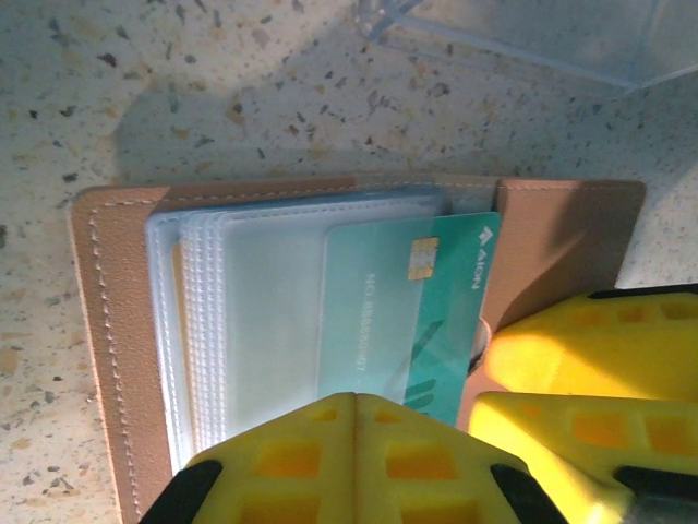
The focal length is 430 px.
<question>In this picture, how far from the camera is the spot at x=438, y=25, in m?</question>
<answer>0.100 m.</answer>
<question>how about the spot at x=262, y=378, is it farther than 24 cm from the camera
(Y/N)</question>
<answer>N.</answer>
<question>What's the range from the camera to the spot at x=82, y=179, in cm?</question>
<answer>7.6 cm.</answer>
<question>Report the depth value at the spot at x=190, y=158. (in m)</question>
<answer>0.084 m.</answer>
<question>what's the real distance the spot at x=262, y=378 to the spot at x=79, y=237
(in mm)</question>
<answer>47 mm.</answer>
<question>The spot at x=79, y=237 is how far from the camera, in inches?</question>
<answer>2.9 in.</answer>
